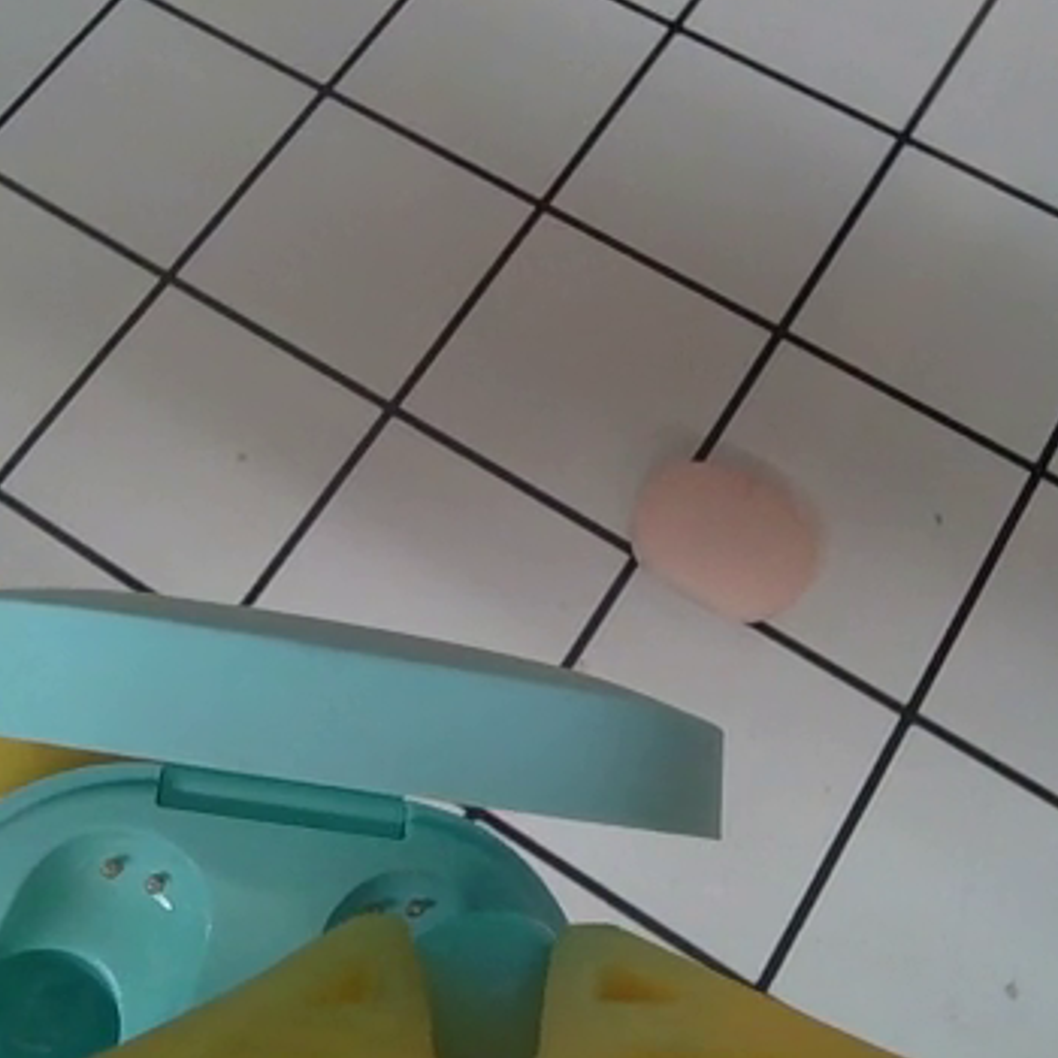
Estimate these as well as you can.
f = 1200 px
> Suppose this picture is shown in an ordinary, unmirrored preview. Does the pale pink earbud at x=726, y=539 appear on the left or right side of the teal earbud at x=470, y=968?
right
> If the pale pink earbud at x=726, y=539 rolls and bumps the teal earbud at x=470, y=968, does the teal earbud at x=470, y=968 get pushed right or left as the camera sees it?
left
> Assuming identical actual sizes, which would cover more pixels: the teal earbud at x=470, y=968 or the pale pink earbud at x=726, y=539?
the teal earbud
